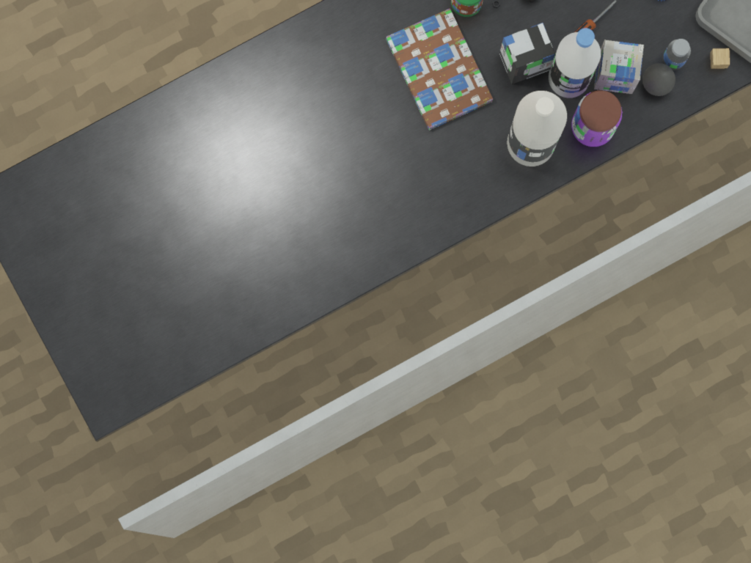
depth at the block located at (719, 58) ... 388 cm
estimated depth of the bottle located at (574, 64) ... 369 cm
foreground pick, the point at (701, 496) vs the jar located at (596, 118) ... the jar located at (596, 118)
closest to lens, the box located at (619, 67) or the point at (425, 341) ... the box located at (619, 67)
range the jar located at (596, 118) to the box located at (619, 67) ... 11 cm
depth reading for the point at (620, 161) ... 462 cm
